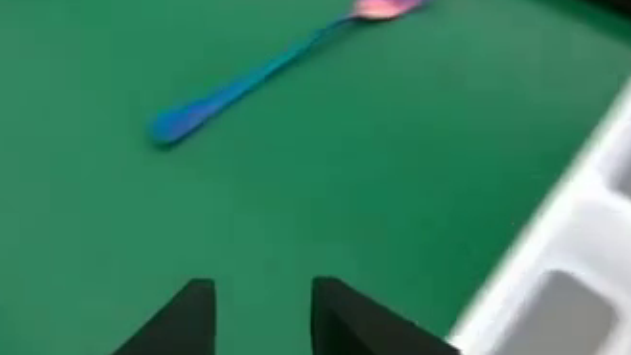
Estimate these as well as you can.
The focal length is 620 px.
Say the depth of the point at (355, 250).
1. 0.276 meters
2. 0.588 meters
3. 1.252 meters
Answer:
1.
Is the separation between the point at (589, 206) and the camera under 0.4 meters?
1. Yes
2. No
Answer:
1.
